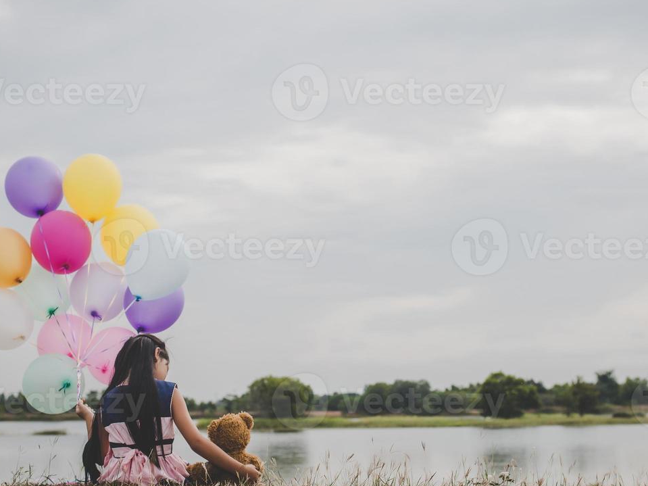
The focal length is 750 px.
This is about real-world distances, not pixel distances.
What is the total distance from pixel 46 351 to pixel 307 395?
99.9 ft

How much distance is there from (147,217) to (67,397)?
2.17m

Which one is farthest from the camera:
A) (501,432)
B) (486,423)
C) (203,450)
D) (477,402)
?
(477,402)

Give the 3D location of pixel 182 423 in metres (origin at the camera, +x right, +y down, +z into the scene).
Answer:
(-1.21, 1.54, 6.35)

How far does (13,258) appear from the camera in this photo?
26.1ft

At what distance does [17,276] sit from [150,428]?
2.67 meters

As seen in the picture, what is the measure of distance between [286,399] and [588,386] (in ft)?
105

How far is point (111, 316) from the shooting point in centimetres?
822

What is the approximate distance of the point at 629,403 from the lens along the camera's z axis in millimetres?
71942

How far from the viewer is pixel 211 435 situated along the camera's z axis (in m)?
6.83

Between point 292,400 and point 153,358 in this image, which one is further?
point 292,400

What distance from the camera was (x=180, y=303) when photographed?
8291 mm

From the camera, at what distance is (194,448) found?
252 inches

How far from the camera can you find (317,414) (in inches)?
1971

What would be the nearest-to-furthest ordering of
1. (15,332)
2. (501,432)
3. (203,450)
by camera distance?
(203,450)
(15,332)
(501,432)

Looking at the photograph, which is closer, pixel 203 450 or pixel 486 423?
pixel 203 450

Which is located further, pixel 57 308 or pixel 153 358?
pixel 57 308

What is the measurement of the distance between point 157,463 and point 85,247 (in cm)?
269

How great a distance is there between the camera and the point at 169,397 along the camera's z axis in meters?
6.50

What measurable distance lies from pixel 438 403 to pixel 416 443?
45523mm

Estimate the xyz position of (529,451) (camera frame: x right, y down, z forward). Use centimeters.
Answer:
(611, 622, 2183)

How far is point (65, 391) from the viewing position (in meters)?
7.66

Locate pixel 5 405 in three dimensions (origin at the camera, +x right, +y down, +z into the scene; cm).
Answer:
(-424, 217, 999)
